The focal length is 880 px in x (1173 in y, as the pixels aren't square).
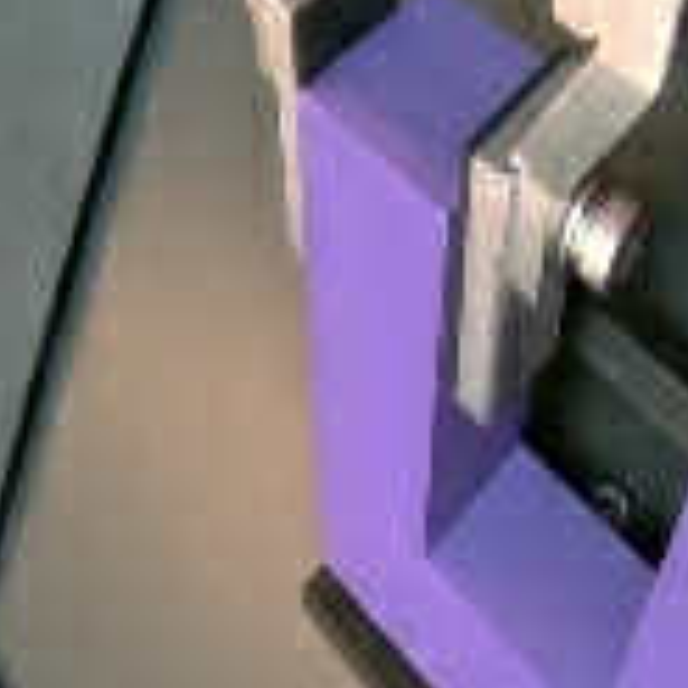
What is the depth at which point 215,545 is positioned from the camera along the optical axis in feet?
0.918

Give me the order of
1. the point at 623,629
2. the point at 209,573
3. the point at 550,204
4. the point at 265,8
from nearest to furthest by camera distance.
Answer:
the point at 550,204
the point at 265,8
the point at 623,629
the point at 209,573

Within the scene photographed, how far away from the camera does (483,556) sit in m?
0.170

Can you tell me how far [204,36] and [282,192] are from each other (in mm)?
51

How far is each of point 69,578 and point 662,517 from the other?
0.222 metres

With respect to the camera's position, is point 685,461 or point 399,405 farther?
point 685,461

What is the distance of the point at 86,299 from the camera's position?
1.048 feet

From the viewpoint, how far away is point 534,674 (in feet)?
0.516

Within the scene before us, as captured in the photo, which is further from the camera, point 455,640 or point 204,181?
point 204,181

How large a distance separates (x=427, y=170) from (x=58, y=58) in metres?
0.206

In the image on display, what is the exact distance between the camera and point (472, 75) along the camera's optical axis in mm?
134

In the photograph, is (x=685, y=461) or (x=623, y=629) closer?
(x=623, y=629)

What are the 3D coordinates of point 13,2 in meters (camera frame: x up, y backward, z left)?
(0.081, -0.289, 0.105)

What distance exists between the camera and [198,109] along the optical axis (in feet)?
0.941

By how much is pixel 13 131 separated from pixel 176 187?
5.8cm

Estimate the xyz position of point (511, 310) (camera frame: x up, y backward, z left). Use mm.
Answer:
(4, -128, -25)

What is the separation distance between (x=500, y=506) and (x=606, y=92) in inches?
3.16

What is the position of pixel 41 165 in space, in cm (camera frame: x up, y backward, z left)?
(4.5, -30.3, 10.2)

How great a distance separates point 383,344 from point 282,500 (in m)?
0.126

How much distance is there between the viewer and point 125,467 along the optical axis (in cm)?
30.6

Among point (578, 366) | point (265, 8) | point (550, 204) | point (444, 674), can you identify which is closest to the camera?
point (550, 204)

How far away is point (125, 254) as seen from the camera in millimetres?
307

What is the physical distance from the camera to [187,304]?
28.9 cm
